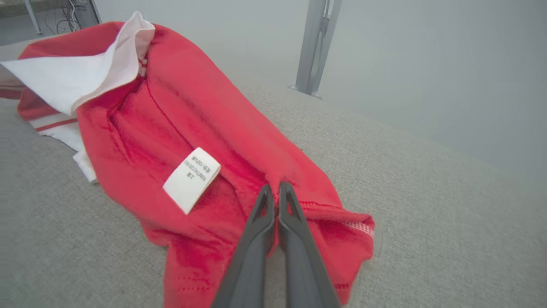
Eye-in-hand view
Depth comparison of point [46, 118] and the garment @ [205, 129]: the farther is point [46, 118].
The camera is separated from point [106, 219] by 148 millimeters.
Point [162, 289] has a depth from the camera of 123 millimeters.
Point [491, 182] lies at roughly 240 millimeters from the camera.
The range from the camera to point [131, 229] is 144 millimeters.
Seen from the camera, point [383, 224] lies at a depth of 172 millimeters.
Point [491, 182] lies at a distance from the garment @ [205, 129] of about 325 millimeters.
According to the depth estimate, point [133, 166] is 136 millimeters from the camera.
